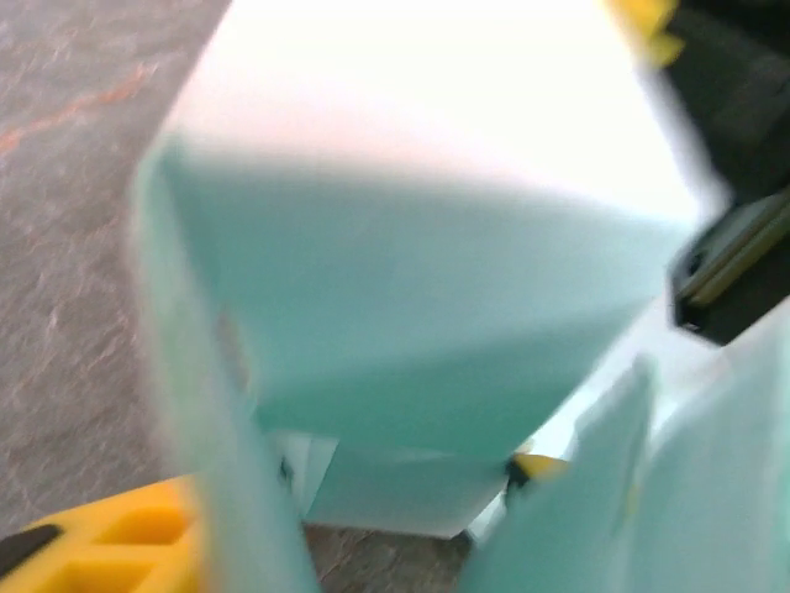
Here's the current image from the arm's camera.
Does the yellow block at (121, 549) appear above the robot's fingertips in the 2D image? No.
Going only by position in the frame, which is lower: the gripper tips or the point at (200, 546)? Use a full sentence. In the frame, the point at (200, 546) appears lower than the gripper tips.
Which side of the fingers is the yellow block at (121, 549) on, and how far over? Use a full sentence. Taken left-right from the claw, the yellow block at (121, 549) is located 33 millimeters to the left.
